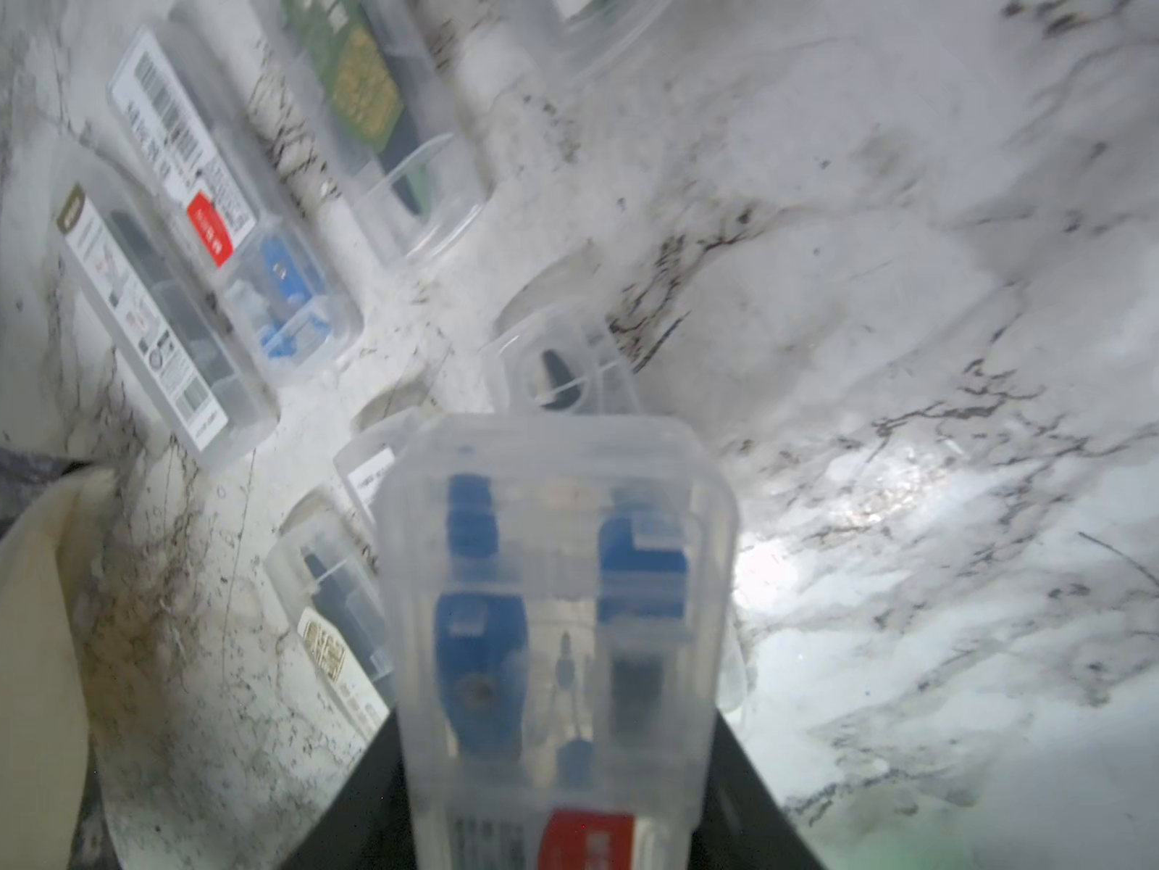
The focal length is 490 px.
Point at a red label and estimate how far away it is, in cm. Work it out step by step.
Pixel: (204, 215)
Edge pixels: (194, 198), (228, 259)
Size in the image = √((228 - 194)² + (259 - 198)²) = 70 px
True size ≈ 2.4 cm
Depth = focal length × true size / size in the image = 490 × 2.4 / 70 = 16.8 cm
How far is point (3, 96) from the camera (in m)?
0.223
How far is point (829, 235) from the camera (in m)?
0.129
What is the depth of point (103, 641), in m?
0.295
